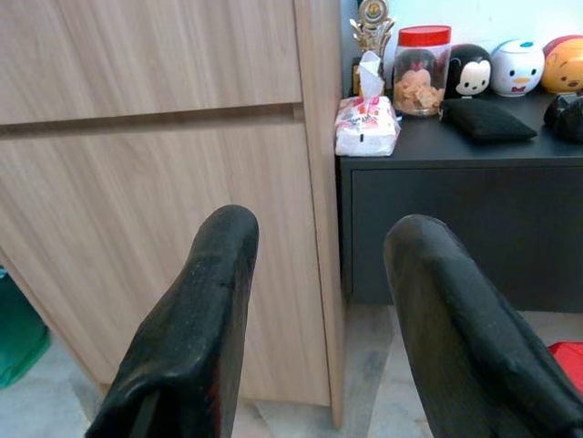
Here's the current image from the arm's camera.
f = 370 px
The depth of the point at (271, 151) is 454 mm.
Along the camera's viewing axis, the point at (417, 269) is 80 mm out.
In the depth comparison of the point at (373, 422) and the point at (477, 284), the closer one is the point at (477, 284).
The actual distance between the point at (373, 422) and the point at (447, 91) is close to 755 mm.
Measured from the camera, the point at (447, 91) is 839 mm away.
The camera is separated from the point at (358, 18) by 793 mm.
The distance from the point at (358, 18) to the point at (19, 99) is 648 mm.
